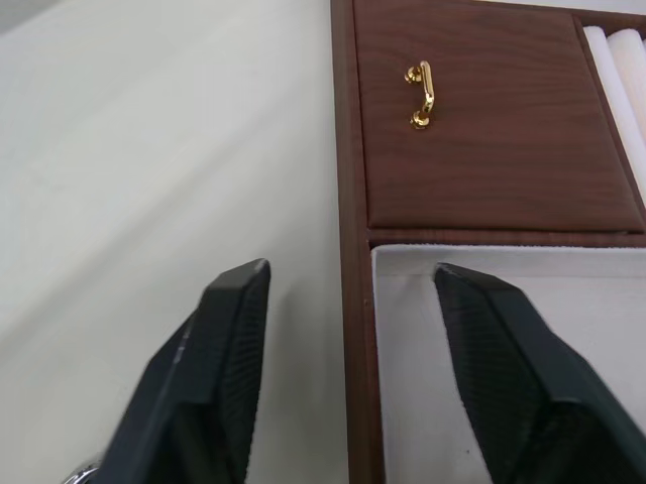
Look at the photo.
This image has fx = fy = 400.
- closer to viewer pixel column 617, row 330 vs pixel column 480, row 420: Pixel column 480, row 420
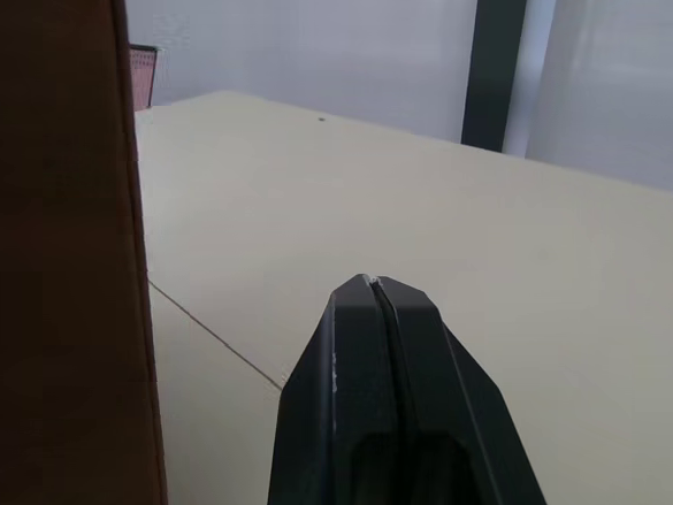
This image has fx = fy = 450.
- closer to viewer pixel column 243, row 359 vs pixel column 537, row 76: Pixel column 243, row 359
